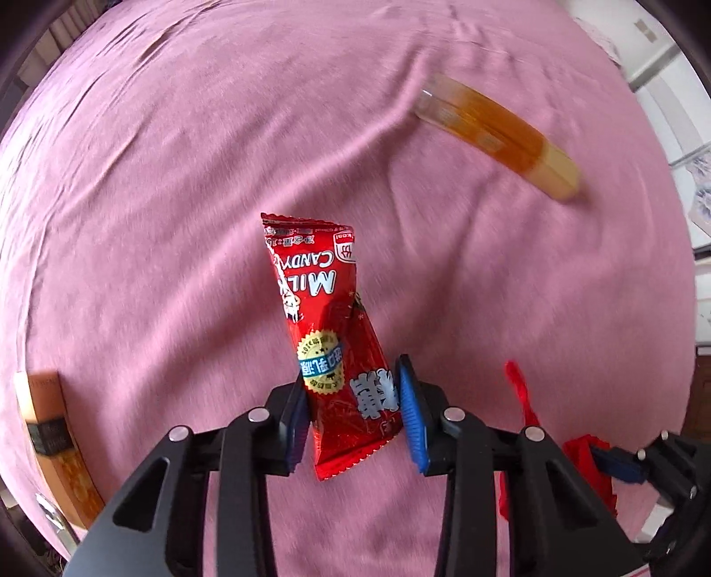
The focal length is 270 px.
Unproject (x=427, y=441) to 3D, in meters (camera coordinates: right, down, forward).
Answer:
(0.020, 0.042, 0.070)

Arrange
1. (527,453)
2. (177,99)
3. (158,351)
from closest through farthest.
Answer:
(527,453) < (158,351) < (177,99)

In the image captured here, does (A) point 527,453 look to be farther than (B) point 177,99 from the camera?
No

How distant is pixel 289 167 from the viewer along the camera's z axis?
140 mm

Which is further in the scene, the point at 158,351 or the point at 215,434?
the point at 158,351

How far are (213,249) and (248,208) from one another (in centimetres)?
2.9

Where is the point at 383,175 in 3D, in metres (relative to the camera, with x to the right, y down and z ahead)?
(0.015, -0.070, 0.146)

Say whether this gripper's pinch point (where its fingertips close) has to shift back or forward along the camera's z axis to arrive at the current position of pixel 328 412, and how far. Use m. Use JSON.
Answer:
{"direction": "back", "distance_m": 0.035}

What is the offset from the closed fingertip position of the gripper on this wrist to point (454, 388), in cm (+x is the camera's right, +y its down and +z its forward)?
(5.3, 1.5, 0.6)

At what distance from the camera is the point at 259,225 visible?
135mm

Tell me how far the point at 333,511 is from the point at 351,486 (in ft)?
0.071

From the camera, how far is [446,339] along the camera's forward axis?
0.139 meters

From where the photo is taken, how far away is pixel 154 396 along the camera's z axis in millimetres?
117

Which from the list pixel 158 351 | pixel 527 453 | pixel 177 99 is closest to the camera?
pixel 527 453

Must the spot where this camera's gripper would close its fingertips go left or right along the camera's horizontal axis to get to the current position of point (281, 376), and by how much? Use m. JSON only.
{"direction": "left", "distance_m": 0.037}

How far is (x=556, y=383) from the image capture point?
0.142m

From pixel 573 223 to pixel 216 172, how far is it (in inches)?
9.95

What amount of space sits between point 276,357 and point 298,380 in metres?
0.037

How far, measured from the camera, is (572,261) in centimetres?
15.2

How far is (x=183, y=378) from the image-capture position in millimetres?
121

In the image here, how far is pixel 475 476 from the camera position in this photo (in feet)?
0.167

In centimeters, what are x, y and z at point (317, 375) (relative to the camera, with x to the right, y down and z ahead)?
(-1.4, 2.7, 9.3)

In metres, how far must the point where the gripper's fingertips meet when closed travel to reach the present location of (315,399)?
0.039

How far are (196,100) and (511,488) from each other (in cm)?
27.9

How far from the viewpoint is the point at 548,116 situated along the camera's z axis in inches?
6.64
